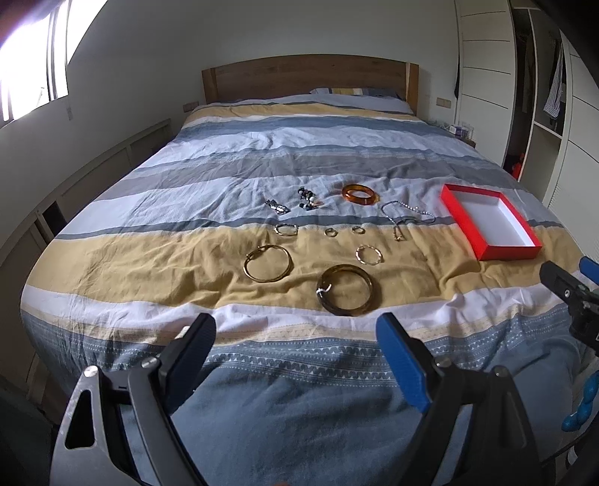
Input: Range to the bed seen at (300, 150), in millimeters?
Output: 706 millimeters
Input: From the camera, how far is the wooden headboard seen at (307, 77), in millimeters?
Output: 1482 millimeters
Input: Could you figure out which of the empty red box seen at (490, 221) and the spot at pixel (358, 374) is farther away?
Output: The empty red box seen at (490, 221)
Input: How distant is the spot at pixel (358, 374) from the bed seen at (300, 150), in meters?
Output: 0.687 meters
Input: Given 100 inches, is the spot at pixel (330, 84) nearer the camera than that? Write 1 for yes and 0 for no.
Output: 1
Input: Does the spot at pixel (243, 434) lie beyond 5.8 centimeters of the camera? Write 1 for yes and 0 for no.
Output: 1
